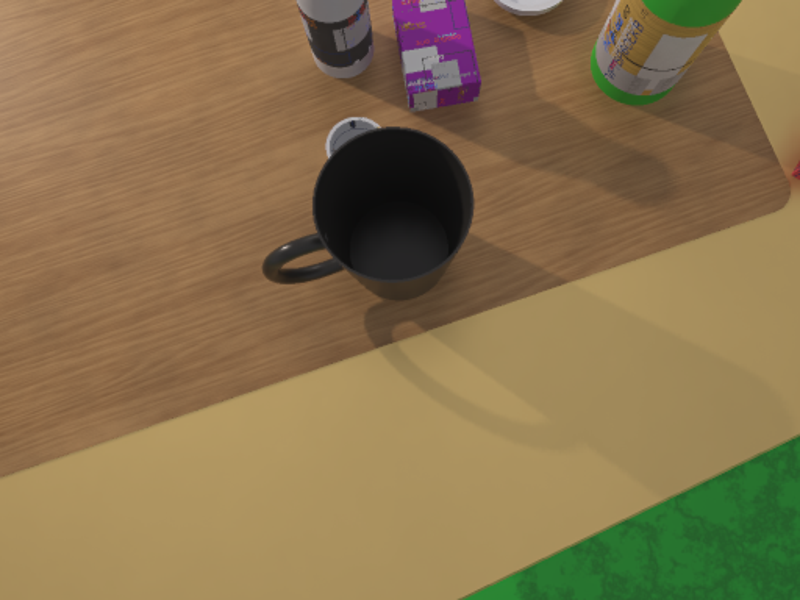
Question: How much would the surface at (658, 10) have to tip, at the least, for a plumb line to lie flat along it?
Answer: 0°.

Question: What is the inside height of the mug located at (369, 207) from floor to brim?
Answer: 3.9 inches.

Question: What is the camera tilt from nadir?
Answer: 10°.

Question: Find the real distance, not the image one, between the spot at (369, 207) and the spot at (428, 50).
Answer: 4.4 inches.

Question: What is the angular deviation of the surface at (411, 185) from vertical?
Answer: 5°.

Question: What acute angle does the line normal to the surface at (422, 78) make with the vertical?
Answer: 0°.

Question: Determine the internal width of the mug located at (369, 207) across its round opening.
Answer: 3.2 inches.

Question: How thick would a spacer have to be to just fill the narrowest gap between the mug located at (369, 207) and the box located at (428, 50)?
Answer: 2.6 inches.

